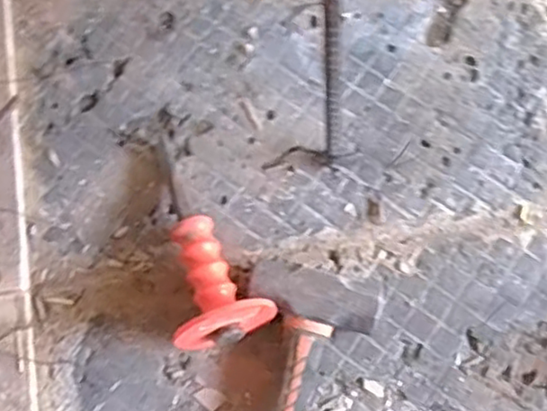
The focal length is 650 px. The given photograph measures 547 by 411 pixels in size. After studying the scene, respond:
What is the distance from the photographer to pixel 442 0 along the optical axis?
605 millimetres

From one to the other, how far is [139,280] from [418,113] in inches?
11.05

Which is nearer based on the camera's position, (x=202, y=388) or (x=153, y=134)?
(x=202, y=388)

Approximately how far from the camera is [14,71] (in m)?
0.58

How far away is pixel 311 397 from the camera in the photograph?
20.35 inches

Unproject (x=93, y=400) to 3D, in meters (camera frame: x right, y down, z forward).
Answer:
(-0.144, 0.156, 0.518)

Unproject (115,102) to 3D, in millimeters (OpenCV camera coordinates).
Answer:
(-141, -92, 581)

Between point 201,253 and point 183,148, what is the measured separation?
0.367 feet

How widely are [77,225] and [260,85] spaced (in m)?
0.20

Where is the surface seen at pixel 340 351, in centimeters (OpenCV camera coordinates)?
(5.4, 11.7, 52.6)

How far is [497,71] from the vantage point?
58.7cm

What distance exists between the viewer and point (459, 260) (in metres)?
0.54

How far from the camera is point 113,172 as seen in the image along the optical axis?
565mm

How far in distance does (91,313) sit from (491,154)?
0.36 m

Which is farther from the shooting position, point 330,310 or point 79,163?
point 79,163

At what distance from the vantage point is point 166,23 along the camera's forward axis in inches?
23.59

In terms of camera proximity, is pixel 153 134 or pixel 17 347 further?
pixel 153 134

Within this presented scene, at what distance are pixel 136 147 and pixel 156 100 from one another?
4.7 cm

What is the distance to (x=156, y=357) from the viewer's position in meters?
0.53

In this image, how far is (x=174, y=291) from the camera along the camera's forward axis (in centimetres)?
54.3

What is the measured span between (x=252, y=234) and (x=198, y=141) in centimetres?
9.6
